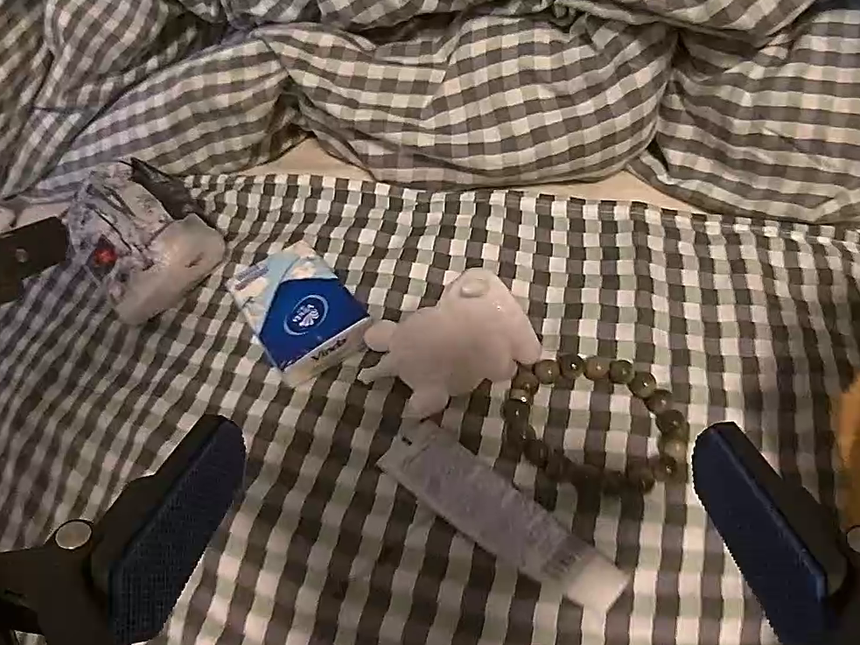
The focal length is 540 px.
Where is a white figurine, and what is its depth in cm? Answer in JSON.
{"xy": [459, 343], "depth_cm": 23.1}
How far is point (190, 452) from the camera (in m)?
0.087
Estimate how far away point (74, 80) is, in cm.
31.8
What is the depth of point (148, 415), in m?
0.241
